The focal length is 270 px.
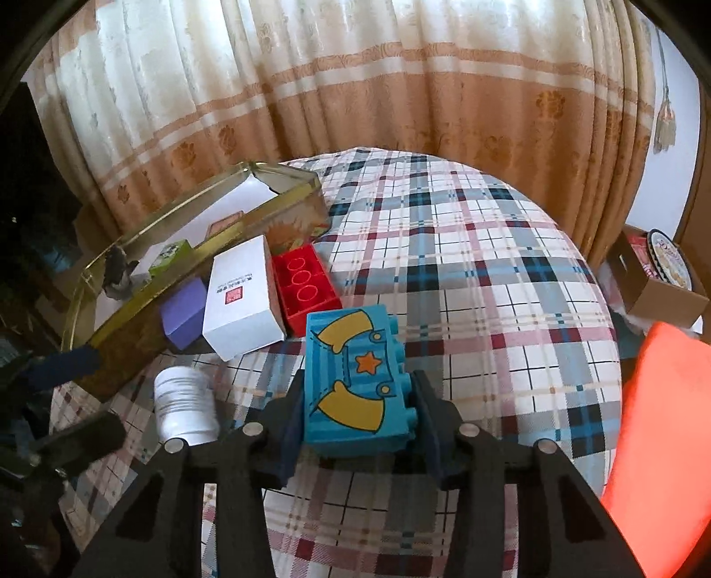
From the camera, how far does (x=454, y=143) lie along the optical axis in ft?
1.542

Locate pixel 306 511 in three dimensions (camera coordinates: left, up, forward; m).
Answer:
(0.023, -0.089, 0.092)

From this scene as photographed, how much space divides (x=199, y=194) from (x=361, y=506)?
0.380 meters

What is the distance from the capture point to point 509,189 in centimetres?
22.7

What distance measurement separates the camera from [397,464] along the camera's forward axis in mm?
102

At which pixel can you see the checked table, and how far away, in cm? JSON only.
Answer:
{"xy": [467, 266], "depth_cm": 17.1}

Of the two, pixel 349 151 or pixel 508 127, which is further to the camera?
pixel 508 127

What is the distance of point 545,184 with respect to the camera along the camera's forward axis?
1.746ft

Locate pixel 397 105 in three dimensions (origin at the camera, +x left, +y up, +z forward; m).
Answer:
(-0.072, 0.376, 0.407)

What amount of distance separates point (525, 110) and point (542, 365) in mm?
613

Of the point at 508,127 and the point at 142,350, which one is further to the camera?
the point at 508,127

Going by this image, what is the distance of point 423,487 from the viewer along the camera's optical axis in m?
0.092

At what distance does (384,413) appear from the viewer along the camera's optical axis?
9.3cm

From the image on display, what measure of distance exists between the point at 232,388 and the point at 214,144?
64.2 centimetres

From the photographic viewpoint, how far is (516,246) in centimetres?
17.2

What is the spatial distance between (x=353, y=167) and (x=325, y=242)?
0.162 m

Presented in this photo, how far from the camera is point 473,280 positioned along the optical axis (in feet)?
0.530

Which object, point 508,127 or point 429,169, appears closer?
point 429,169
